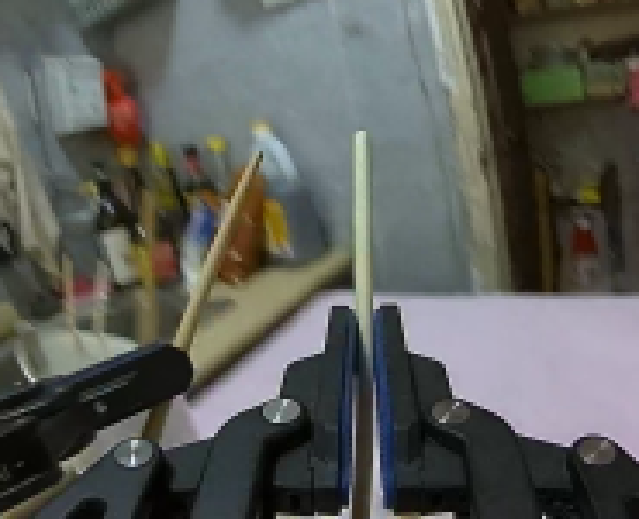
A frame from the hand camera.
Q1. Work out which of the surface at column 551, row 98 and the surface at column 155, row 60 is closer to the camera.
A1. the surface at column 155, row 60

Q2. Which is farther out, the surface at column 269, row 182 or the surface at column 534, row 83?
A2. the surface at column 534, row 83

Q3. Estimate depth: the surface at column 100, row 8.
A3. 83.0 cm

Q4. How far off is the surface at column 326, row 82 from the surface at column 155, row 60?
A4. 44.2 cm

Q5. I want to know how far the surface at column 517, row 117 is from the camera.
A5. 145.3 cm

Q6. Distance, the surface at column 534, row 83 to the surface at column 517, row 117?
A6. 25.9 cm

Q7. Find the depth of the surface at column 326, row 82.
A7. 76.8 cm

